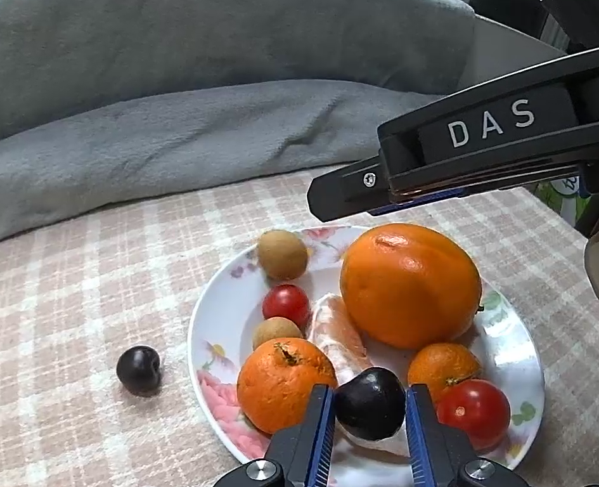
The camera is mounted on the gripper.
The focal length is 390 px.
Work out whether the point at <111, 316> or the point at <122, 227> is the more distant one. The point at <122, 227>.
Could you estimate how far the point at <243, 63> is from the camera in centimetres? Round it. Approximately 34cm.
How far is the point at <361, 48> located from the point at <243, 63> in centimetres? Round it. Approximately 13cm.
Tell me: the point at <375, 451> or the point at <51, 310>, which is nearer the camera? The point at <375, 451>.
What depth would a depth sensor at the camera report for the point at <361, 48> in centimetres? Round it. Approximately 38cm.
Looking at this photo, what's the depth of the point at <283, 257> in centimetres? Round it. Approximately 21cm.
